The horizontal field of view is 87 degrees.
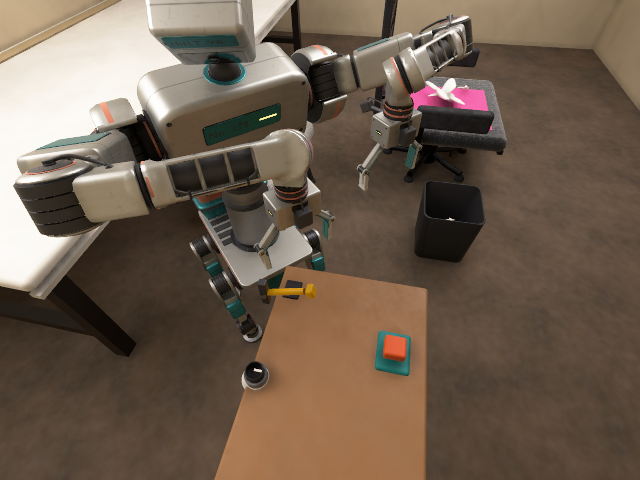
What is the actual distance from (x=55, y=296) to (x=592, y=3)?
5.16 metres

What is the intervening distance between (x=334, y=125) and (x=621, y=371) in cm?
241.6

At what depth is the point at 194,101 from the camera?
2.484ft

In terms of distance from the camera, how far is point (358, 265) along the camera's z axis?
1.93 meters

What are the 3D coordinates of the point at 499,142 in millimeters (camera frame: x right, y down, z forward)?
(1029, -559, 1942)

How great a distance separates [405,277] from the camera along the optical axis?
6.148ft

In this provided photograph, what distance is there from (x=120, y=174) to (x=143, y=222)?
1926 millimetres

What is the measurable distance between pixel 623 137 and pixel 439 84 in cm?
163.4

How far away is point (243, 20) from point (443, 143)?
1.65 metres

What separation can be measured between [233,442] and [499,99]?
3.49 m

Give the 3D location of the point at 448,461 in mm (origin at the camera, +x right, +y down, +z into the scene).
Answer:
(500, 861, 1317)

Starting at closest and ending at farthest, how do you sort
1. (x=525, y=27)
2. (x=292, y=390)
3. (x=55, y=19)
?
(x=292, y=390) → (x=55, y=19) → (x=525, y=27)

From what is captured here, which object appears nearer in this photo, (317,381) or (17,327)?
(317,381)

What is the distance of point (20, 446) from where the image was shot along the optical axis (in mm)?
1376

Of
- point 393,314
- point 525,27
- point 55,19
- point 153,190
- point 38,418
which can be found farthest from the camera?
point 525,27

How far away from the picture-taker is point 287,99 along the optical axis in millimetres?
882

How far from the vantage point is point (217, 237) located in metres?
1.35

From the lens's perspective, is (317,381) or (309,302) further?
(309,302)

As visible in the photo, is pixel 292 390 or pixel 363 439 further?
pixel 292 390

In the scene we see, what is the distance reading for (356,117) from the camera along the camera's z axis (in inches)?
116.73

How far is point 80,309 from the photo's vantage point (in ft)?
4.24

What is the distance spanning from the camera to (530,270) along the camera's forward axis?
1889 millimetres

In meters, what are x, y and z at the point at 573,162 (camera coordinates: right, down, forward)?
(1.874, -0.573, 2.505)
